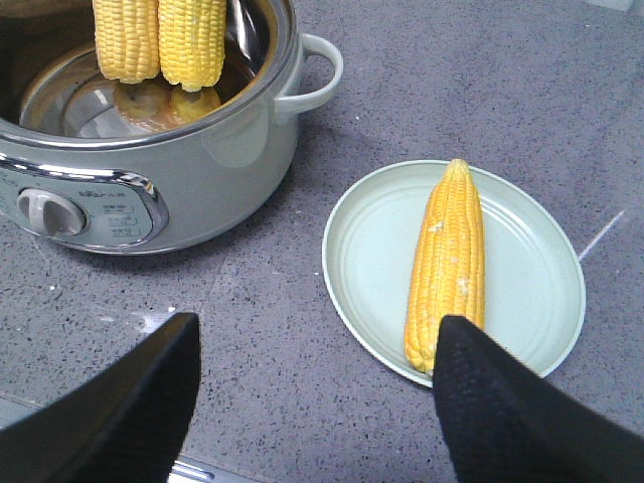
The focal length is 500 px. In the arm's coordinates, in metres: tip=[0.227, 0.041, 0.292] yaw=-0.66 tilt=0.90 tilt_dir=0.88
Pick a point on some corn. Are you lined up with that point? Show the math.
Corn: pixel (448, 274)
Spot straight below the gripper: (296, 460)
Error right in the picture ≈ 0.099 m
Error up in the picture ≈ 0.112 m
Picture right, in the arm's axes = (cos(yaw), sin(yaw)) = (cos(-0.66), sin(-0.66)) = (0.790, -0.613)
Picture up, in the arm's axes = (-sin(yaw), cos(yaw)) = (0.613, 0.790)
Move = error right * picture right + error up * picture up = 0.099 * (0.790, -0.613) + 0.112 * (0.613, 0.790) = (0.147, 0.028) m
New position = tip + move = (0.227, 0.041) + (0.147, 0.028) = (0.374, 0.069) m
Length of the move = sqrt(0.147^2 + 0.028^2) = 0.150 m
Lined up (within 0.02 m)? 0.150 >= 0.02, so no
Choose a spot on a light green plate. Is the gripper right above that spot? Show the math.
Light green plate: pixel (535, 291)
Spot straight below the gripper: (296, 460)
Error right in the picture ≈ 0.178 m
Error up in the picture ≈ 0.119 m
Picture right, in the arm's axes = (cos(yaw), sin(yaw)) = (cos(-0.66), sin(-0.66)) = (0.790, -0.613)
Picture up, in the arm's axes = (-sin(yaw), cos(yaw)) = (0.613, 0.790)
Move = error right * picture right + error up * picture up = 0.178 * (0.790, -0.613) + 0.119 * (0.613, 0.790) = (0.214, -0.015) m
New position = tip + move = (0.227, 0.041) + (0.214, -0.015) = (0.441, 0.026) m
Length of the move = sqrt(0.214^2 + (-0.015)^2) = 0.215 m
Lined up (within 0.02 m)? 0.215 >= 0.02, so no
